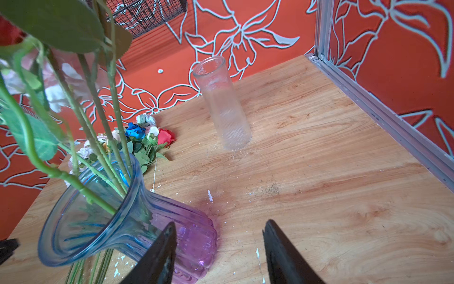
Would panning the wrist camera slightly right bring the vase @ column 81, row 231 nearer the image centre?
no
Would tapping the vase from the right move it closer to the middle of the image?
no
